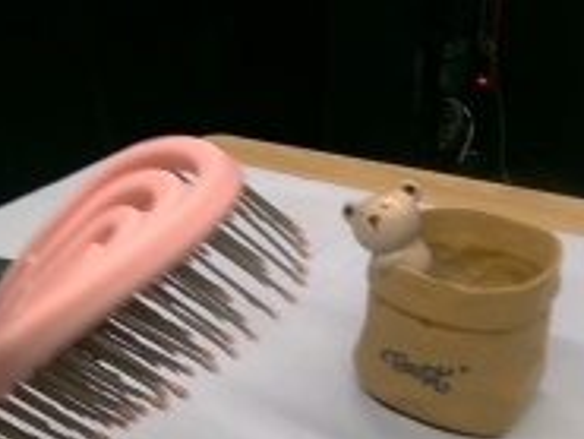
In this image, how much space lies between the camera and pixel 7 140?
4.313 ft

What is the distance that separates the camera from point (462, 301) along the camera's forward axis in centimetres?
26.5

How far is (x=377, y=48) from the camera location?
1.63m

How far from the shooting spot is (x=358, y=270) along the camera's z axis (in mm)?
432

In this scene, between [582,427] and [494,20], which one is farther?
[494,20]

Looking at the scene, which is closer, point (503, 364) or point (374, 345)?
point (503, 364)

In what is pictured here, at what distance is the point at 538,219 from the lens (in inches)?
19.88

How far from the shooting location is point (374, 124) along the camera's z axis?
5.590ft

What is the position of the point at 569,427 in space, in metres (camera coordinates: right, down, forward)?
(0.119, 0.090, 0.298)

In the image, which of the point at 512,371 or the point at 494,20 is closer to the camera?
the point at 512,371

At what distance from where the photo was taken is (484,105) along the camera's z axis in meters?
2.06

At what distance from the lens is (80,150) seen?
1.46 m

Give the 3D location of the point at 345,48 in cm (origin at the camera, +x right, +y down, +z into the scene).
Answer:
(11.4, -37.0, 153.9)

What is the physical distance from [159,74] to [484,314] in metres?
1.43

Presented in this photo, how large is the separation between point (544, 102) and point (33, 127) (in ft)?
4.23

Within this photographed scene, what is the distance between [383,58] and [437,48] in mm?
387

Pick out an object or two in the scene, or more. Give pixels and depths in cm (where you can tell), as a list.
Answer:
- brush (99, 244)
- tan bear pot (452, 333): 27.3 cm
